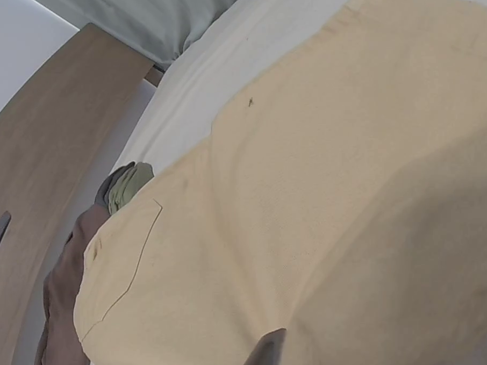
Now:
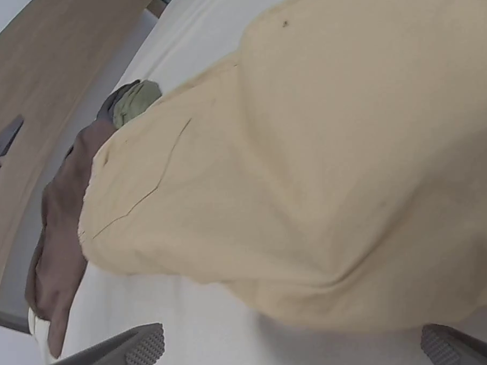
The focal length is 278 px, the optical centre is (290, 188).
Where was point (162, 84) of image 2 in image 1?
[154, 165]
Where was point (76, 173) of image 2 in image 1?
[73, 262]
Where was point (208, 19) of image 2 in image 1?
[196, 95]
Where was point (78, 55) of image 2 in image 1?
[78, 131]
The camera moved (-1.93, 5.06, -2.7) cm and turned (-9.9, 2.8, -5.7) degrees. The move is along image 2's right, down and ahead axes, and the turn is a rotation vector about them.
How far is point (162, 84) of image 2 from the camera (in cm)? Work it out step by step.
Match in image 1: (154, 165)
Lens distortion: too large to triangulate
Depth ≈ 45.9 cm
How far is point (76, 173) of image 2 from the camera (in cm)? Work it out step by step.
Match in image 1: (73, 262)
Lens distortion: too large to triangulate
Depth ≈ 40.7 cm
